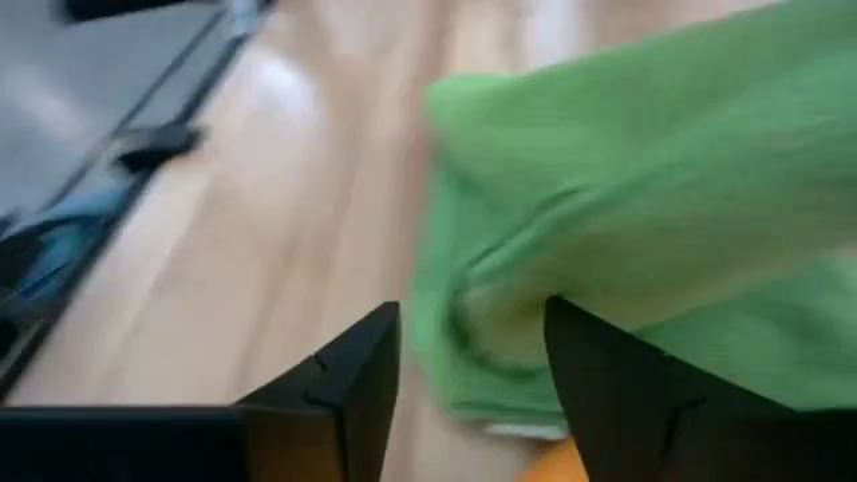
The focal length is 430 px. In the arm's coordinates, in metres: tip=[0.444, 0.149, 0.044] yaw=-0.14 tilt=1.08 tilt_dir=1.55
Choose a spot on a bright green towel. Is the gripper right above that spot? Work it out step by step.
Bright green towel: pixel (644, 189)
Going straight down, the gripper lands at: (490, 380)
Gap right in the image ≈ 0.043 m
Gap up in the image ≈ 0.013 m
Image right, in the arm's axes = (cos(yaw), sin(yaw)) = (cos(-0.14), sin(-0.14)) = (0.990, -0.140)
Image up, in the arm's axes = (-sin(yaw), cos(yaw)) = (0.140, 0.990)
Move = gap right × image right + gap up × image up = 0.043 × (0.990, -0.140) + 0.013 × (0.140, 0.990) = (0.044, 0.007) m
Target = tip + move = (0.444, 0.149) + (0.044, 0.007) = (0.488, 0.156) m
Length of the move = √(0.044² + 0.007²) = 0.045 m
Lined up (within 0.02 m)? 0.045 ≥ 0.02, so no
